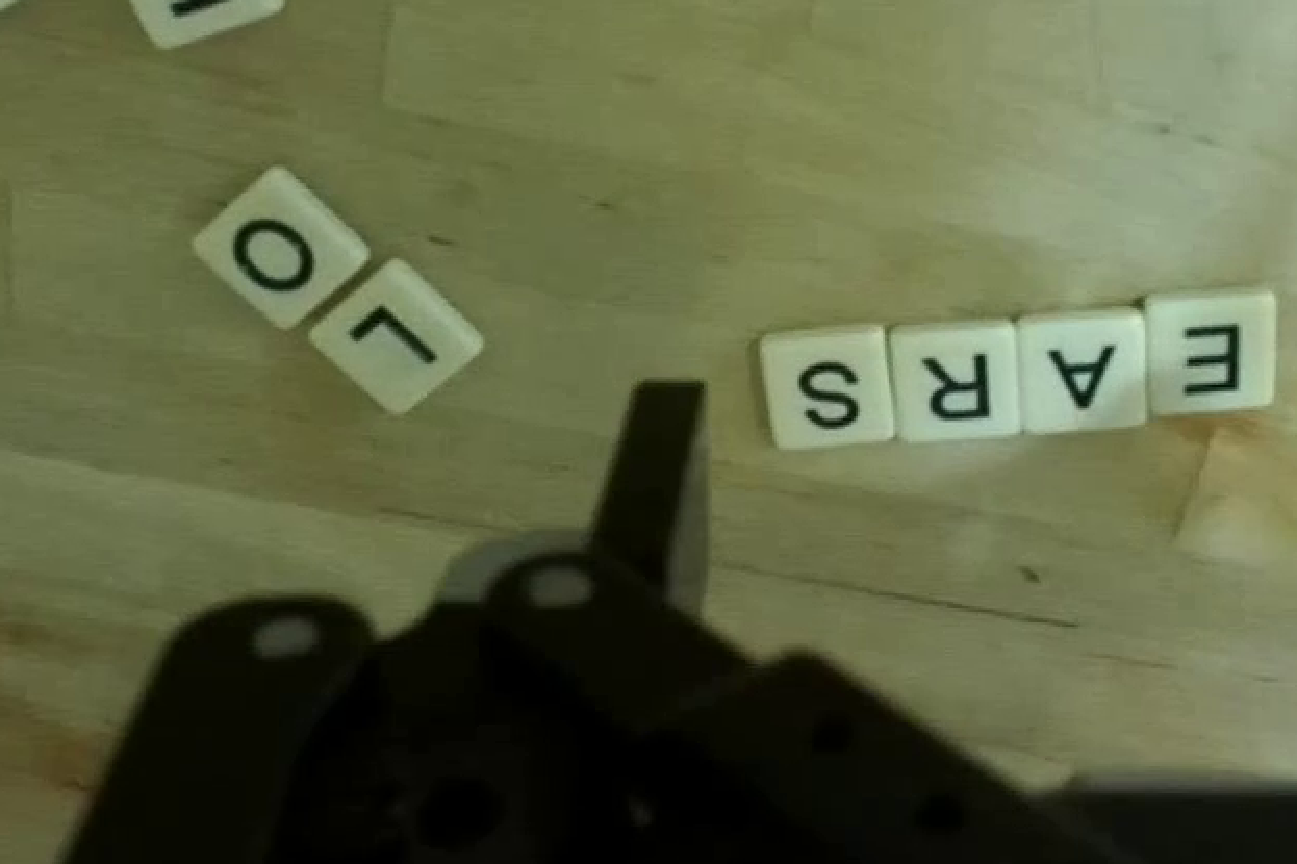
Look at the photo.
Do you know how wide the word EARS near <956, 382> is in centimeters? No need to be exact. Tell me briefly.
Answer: About 2 cm.
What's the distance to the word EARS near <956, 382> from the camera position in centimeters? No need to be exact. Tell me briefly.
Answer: Approximately 23 cm.
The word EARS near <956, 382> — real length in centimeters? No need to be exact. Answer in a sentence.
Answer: I'd say 8 cm.
